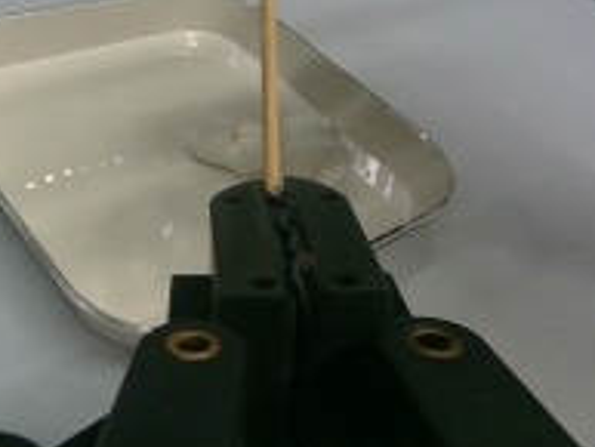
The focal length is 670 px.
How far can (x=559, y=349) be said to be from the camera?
0.744 ft

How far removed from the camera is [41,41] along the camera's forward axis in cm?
24.9

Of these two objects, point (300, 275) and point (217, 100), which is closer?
point (300, 275)

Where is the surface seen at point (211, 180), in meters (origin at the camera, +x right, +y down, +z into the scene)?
(-0.031, -0.015, 0.232)

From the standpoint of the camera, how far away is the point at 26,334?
0.171 meters

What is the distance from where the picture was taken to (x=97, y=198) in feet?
0.690

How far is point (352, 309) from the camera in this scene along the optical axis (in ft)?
0.262

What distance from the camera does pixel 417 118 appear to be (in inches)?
11.85

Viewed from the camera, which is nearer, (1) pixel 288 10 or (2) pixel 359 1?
(1) pixel 288 10

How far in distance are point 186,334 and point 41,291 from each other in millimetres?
123

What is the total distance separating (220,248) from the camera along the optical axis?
89mm

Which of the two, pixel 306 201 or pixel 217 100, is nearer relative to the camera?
pixel 306 201

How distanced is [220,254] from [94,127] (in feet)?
0.536

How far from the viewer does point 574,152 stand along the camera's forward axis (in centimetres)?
31.8

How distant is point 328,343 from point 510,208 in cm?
21.0

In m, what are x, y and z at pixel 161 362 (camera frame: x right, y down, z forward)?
(-0.014, 0.015, 0.069)

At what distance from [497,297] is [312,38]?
15.7 cm
